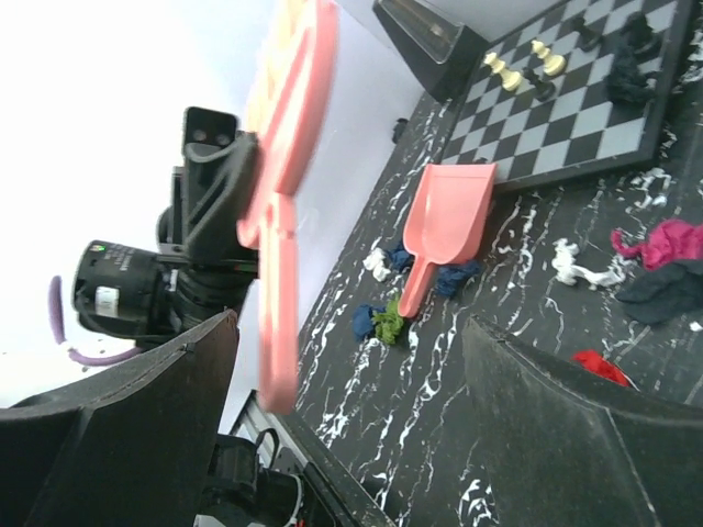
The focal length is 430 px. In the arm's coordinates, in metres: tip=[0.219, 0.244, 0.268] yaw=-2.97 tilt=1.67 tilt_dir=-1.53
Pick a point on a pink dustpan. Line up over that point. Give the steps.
Pink dustpan: pixel (445, 224)
Spot straight below the gripper: (685, 508)
Error right in the image ≈ -0.079 m
Error up in the image ≈ 0.351 m
Image right, in the arm's axes = (cos(yaw), sin(yaw)) = (cos(-2.97), sin(-2.97)) = (-0.985, -0.171)
Image up, in the arm's axes = (-sin(yaw), cos(yaw)) = (0.171, -0.985)
Move = error right × image right + error up × image up = -0.079 × (-0.985, -0.171) + 0.351 × (0.171, -0.985) = (0.138, -0.332) m
Goal = tip + move = (0.219, 0.244) + (0.138, -0.332) = (0.357, -0.088) m
Length of the move = √(0.138² + (-0.332)²) = 0.360 m
Lined up before the move (within 0.02 m)? 0.360 ≥ 0.02, so no
